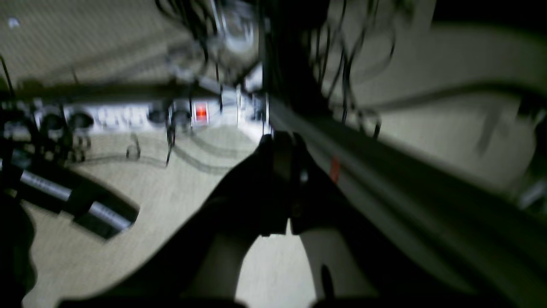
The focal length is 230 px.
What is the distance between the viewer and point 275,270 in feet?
2.772

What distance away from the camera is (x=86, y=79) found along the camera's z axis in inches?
17.93

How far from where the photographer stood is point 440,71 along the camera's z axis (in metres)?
0.686

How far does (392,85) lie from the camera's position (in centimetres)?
67.3

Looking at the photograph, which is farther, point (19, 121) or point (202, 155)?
point (202, 155)

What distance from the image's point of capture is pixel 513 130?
84.2 centimetres

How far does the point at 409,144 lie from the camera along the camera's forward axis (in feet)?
2.545

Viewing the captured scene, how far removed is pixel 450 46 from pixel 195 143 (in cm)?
75.4

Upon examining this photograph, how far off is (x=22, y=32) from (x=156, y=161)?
32.6cm

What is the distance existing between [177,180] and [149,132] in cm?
13.6

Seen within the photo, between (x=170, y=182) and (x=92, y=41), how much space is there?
332 mm

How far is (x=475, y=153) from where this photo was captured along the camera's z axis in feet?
2.795

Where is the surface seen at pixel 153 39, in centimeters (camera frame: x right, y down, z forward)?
(-24.4, -23.0, 45.3)

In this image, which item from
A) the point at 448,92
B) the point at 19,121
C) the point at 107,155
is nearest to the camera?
the point at 19,121

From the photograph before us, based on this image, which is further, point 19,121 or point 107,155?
point 107,155

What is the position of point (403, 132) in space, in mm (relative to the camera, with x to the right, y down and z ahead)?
(405, -78, 751)

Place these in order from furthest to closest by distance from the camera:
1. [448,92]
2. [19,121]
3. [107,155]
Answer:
1. [448,92]
2. [107,155]
3. [19,121]

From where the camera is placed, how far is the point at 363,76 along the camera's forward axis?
25.33 inches

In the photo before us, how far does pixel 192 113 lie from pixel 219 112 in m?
0.052

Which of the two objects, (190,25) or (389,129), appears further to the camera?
(389,129)

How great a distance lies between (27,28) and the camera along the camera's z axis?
40.7 centimetres

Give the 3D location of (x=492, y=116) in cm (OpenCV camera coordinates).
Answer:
(74.4, -13.9, 79.7)

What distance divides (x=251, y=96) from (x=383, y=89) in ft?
1.385
